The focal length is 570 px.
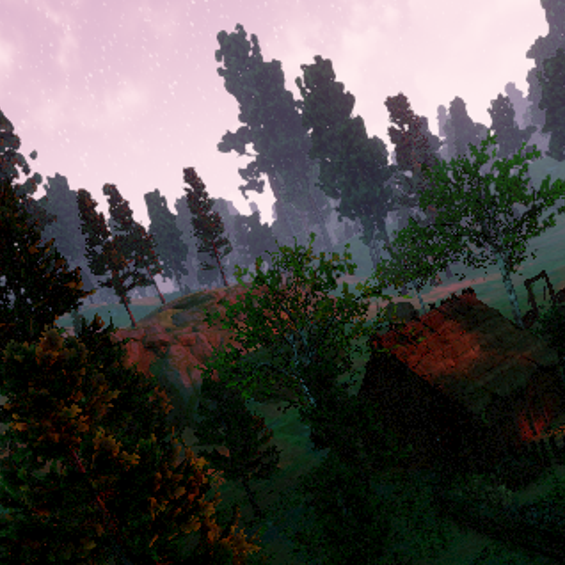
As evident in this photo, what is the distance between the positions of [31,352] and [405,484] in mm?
22510

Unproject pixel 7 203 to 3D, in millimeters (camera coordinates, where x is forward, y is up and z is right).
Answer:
(25534, 3247, -12084)

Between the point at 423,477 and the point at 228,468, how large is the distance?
10739 mm

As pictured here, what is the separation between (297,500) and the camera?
32737mm

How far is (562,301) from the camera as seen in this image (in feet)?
191

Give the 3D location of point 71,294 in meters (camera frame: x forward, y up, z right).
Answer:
(25.79, -0.69, -9.60)

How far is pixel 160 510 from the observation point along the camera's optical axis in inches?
534

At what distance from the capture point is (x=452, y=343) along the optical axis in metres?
31.2

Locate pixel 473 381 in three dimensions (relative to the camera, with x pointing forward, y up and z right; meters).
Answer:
(29.06, -5.23, 9.74)

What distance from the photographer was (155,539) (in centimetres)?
1301

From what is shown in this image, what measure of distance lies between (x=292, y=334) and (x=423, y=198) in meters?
24.5

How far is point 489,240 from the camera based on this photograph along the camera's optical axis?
48.3m

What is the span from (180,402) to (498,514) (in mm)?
38486

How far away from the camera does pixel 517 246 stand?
146ft

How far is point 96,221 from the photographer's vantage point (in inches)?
2614

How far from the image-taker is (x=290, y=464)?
4031 centimetres

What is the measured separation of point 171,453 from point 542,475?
747 inches

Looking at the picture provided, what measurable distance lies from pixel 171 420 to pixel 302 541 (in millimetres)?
28863
